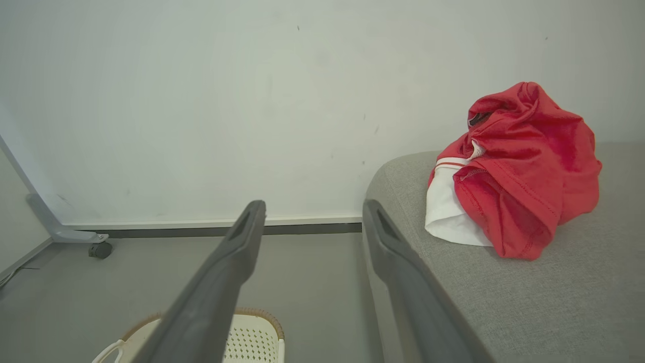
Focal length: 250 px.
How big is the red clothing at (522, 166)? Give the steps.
Real span ~ 17.1 cm
Opposite edges: (471, 107), (569, 220)
Apparent span = sqrt((569 - 471)**2 + (220 - 107)**2) = 150 px
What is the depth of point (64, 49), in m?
0.56
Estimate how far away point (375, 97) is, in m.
0.59
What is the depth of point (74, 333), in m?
0.57
